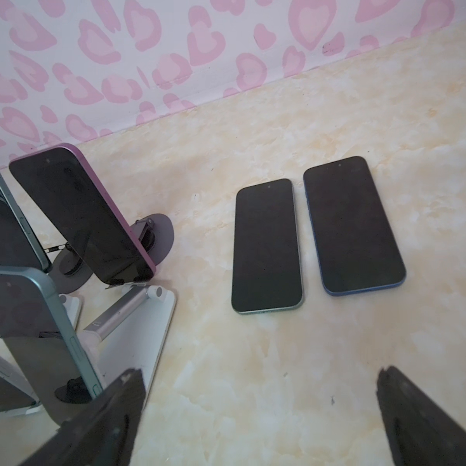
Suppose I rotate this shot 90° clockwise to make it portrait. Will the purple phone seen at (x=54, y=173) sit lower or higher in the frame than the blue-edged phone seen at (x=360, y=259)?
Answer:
higher
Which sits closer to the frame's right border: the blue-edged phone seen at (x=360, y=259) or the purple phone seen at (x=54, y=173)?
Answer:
the blue-edged phone
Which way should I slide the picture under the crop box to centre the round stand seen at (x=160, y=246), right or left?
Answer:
right
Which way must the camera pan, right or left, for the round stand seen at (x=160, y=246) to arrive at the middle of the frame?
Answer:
left
